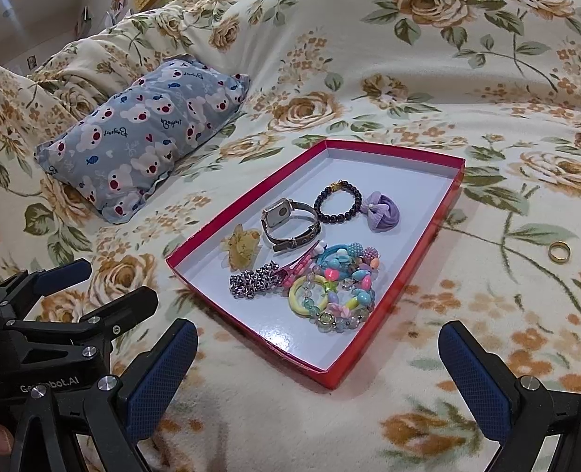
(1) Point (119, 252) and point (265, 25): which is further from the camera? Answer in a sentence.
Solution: Ranking point (119, 252) and point (265, 25) by depth, the farther comes out as point (265, 25).
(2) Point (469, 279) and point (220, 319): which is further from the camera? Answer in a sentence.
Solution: Ranking point (469, 279) and point (220, 319) by depth, the farther comes out as point (220, 319).
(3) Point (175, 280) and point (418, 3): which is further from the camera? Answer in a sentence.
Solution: Ranking point (175, 280) and point (418, 3) by depth, the farther comes out as point (418, 3).
